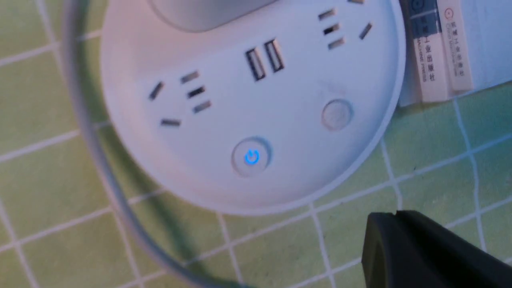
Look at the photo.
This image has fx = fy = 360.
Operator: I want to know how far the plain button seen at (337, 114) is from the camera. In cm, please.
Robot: About 17.1 cm from the camera.
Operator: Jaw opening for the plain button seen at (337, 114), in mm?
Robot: Somewhere near 15 mm.
